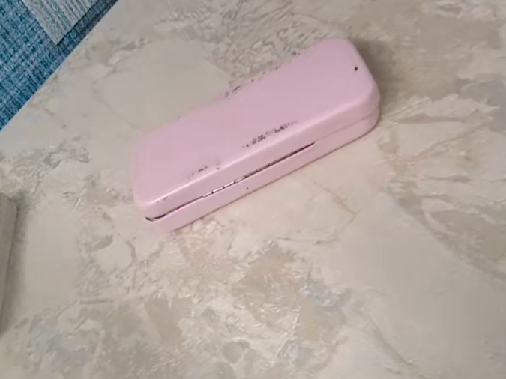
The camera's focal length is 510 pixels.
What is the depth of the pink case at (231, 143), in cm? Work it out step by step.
Real size ~ 16.0 cm
Endpoints: (134, 193), (369, 74)
Apparent size = sqrt((369 - 134)**2 + (193 - 74)**2) = 263 px
Distance = focal length * real size / apparent size = 510 * 16.0 / 263 = 31.0 cm
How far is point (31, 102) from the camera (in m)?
0.531
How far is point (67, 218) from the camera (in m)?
0.403
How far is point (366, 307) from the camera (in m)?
0.256
